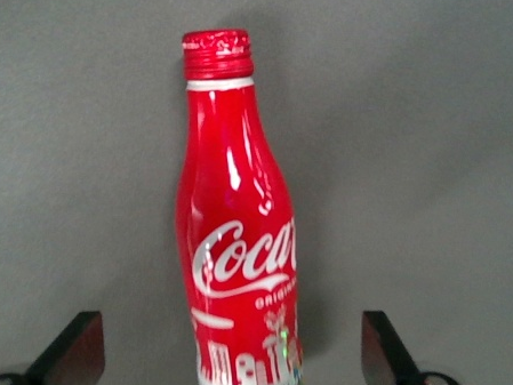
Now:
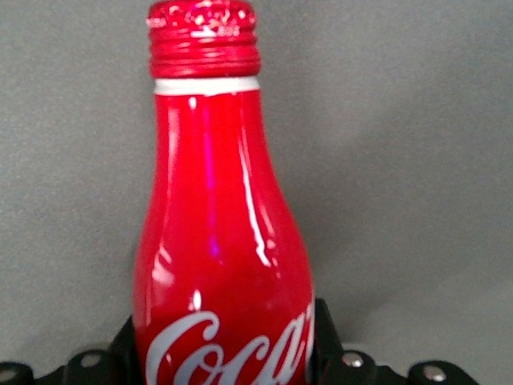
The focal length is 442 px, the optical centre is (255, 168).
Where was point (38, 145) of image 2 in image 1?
[90, 123]
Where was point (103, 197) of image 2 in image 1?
[136, 158]
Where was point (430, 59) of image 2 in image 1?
[359, 57]
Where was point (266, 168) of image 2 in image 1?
[250, 131]
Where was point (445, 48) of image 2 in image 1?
[369, 49]
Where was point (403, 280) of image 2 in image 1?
[348, 212]
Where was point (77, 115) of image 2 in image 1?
[117, 102]
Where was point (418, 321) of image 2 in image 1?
[360, 241]
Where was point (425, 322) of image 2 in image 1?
[365, 242]
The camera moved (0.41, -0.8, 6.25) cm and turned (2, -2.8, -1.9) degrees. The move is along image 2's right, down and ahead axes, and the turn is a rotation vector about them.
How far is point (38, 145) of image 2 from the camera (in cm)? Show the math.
Match in image 1: (90, 123)
Lens distortion: small
With the camera's turn undone = (90, 123) rotated by (-2, 2.8, 1.9) degrees = (116, 134)
Shift in x = 116 - 38 = 78 px
Pixels from centre = 116 - 255 = -139 px
Depth = (focal length × move right - pixels from centre × move ahead) / shift = (442 × 0.41 - (-139) × 6.25) / 78 = (181.22 - (-868.75)) / 78 = 1049.97 / 78 = 13.5 cm
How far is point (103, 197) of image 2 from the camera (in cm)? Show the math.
Match in image 1: (136, 158)
Lens distortion: small
With the camera's turn undone = (136, 158) rotated by (-2, 2.8, 1.9) degrees = (159, 170)
Shift in x = 159 - 103 = 56 px
Pixels from centre = 159 - 255 = -96 px
Depth = (focal length × move right - pixels from centre × move ahead) / shift = (442 × 0.41 - (-96) × 6.25) / 56 = (181.22 - (-600)) / 56 = 781.22 / 56 = 14.0 cm
